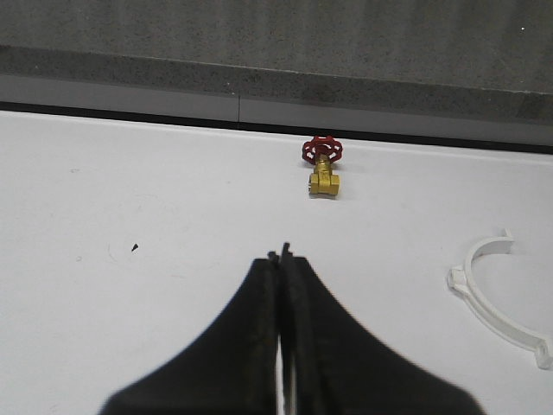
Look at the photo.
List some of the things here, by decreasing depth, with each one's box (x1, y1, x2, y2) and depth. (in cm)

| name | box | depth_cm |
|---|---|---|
| brass valve with red handle | [302, 136, 342, 195] | 53.4 |
| white curved plastic part | [447, 229, 553, 369] | 41.4 |

